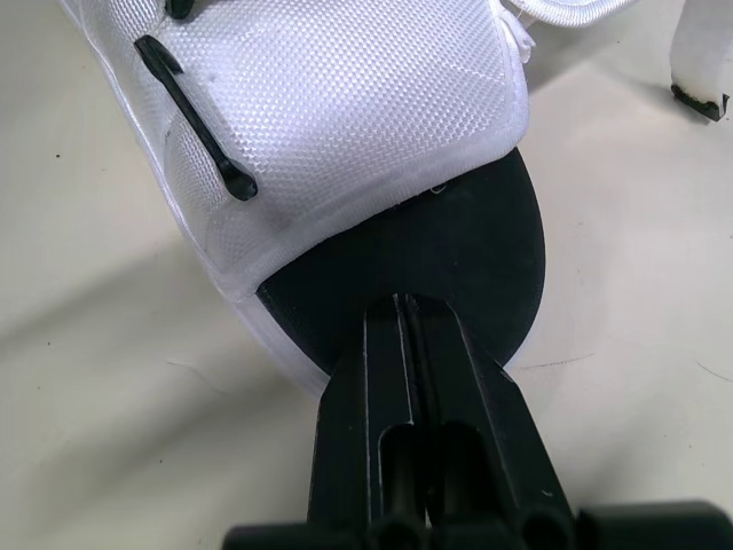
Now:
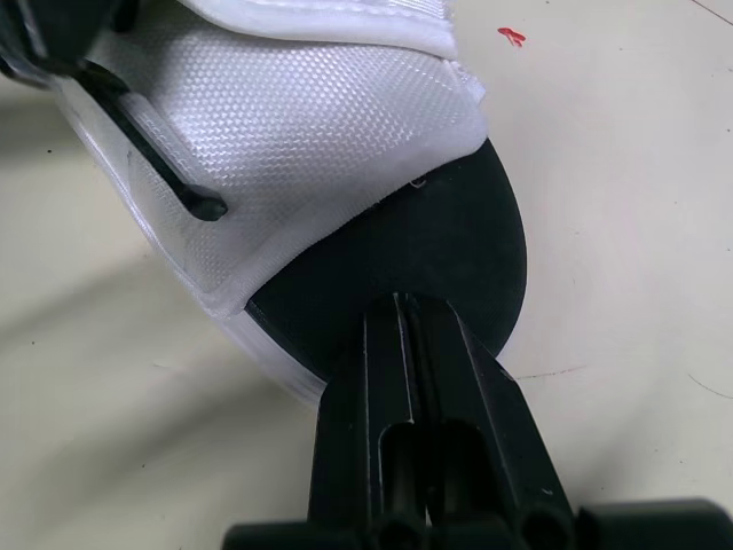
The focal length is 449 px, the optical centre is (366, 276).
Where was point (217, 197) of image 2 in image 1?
[251, 177]
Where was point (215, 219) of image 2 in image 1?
[245, 199]
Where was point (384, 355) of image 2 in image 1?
on the gripper
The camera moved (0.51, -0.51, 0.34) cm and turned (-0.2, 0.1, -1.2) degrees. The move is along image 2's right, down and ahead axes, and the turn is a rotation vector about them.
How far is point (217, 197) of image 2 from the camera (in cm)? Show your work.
Same point in image 1: (251, 177)
Lens distortion: small
Without the rotation = (251, 177) rotated by (0.2, -0.1, 1.2) degrees = (252, 173)
Parallax in x = 252 − 217 = 35 px
Pixels from centre = 252 − 366 = -114 px
Depth = (focal length × move right − pixels from centre × move ahead) ÷ parallax = (449 × 0.51 − (-114) × 0.34) ÷ 35 = (228.99 − (-38.76)) ÷ 35 = 267.75 ÷ 35 = 7.7 cm
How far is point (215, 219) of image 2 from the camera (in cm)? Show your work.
Same point in image 1: (245, 199)
Lens distortion: small
Without the rotation = (245, 199) rotated by (0.2, -0.1, 1.2) degrees = (246, 195)
Parallax in x = 246 − 215 = 31 px
Pixels from centre = 246 − 366 = -120 px
Depth = (focal length × move right − pixels from centre × move ahead) ÷ parallax = (449 × 0.51 − (-120) × 0.34) ÷ 31 = (228.99 − (-40.8)) ÷ 31 = 269.79 ÷ 31 = 8.7 cm
